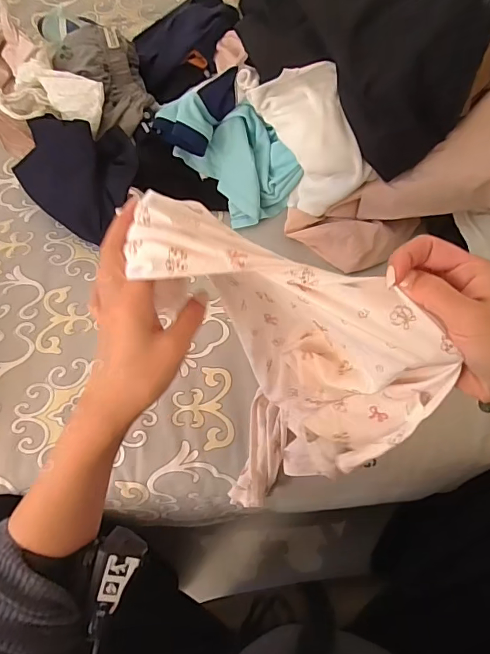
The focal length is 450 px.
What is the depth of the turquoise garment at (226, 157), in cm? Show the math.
Edges: (190, 89), (274, 216)
Actual span ≈ 22.8 cm
Apparent span = sqrt((274 - 190)^2 + (216 - 89)^2) = 152 px
Distance from the camera = focal length * actual span / apparent span = 450 * 22.8 / 152 = 67.5 cm
